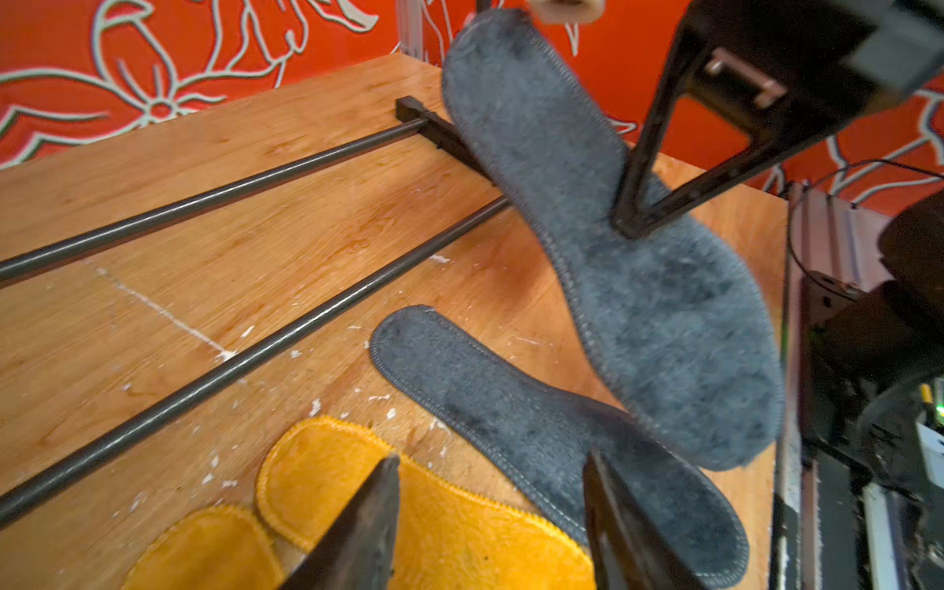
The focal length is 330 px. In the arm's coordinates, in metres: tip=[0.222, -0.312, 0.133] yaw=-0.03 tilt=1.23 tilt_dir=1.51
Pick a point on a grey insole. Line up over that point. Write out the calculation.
Grey insole: at (536, 427)
Going straight down, the gripper lands at: (460, 539)
Error right in the image ≈ 0.048 m
Error up in the image ≈ 0.058 m
Image right, in the arm's axes = (cos(yaw), sin(yaw)) = (cos(-0.03), sin(-0.03)) = (1.000, -0.030)
Image up, in the arm's axes = (-sin(yaw), cos(yaw)) = (0.030, 1.000)
Move = error right * image right + error up * image up = 0.048 * (1.000, -0.030) + 0.058 * (0.030, 1.000) = (0.050, 0.057) m
New position = tip + move = (0.222, -0.312) + (0.050, 0.057) = (0.272, -0.255) m
Distance to move = sqrt(0.050^2 + 0.057^2) = 0.076 m
Lined up to begin with (within 0.02 m)? 0.076 >= 0.02, so no
